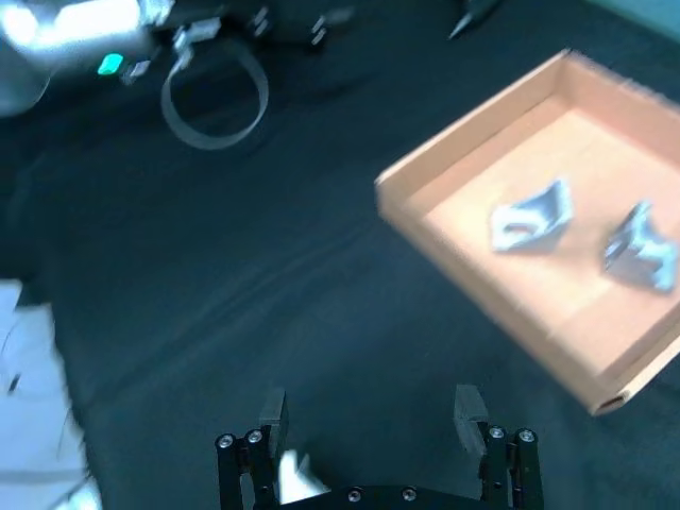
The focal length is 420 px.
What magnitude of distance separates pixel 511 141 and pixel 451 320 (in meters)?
0.173

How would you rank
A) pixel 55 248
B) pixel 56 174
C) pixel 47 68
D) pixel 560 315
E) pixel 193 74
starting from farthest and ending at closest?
1. pixel 193 74
2. pixel 56 174
3. pixel 55 248
4. pixel 47 68
5. pixel 560 315

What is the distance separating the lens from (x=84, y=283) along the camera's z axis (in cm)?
33.2

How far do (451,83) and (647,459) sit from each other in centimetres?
33.4

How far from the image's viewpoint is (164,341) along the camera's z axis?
0.299 metres

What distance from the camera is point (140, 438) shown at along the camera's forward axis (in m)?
0.267

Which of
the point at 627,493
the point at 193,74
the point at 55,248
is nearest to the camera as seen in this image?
the point at 627,493

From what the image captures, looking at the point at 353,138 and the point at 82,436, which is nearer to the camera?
the point at 82,436

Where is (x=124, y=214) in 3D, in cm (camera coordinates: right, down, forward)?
(-18.7, -3.7, 36.3)

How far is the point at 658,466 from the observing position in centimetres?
22.7

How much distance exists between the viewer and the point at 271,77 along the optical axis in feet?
1.432

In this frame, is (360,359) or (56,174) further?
(56,174)

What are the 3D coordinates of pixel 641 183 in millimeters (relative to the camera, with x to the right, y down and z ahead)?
(232, -56, 318)

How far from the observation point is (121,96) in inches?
17.52

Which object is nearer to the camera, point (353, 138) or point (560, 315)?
point (560, 315)

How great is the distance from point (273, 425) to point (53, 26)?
0.305 m

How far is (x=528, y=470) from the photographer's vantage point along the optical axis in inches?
4.78

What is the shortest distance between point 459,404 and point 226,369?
0.179 m

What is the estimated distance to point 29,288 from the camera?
33.7 cm

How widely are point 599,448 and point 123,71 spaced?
0.410 metres

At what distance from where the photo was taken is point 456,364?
0.874ft

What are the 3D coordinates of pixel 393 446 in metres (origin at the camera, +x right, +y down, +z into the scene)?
(0.032, 0.113, 0.247)

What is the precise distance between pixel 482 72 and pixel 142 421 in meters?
0.415
